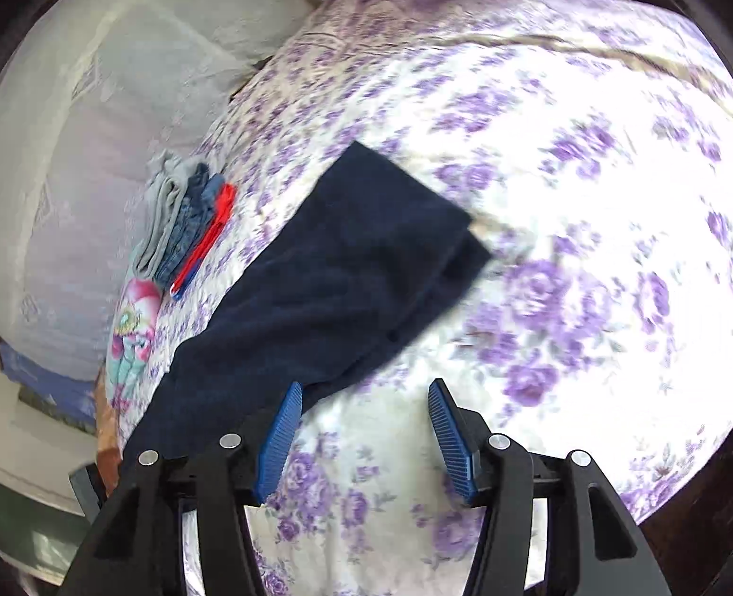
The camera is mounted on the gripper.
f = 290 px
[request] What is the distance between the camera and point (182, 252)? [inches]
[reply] 19
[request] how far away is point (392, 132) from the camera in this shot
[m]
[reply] 0.23
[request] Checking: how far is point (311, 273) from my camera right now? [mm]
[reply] 189
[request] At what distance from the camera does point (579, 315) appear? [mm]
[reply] 88
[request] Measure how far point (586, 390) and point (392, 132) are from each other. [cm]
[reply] 24
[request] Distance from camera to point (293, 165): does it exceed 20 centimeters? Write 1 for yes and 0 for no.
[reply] 1
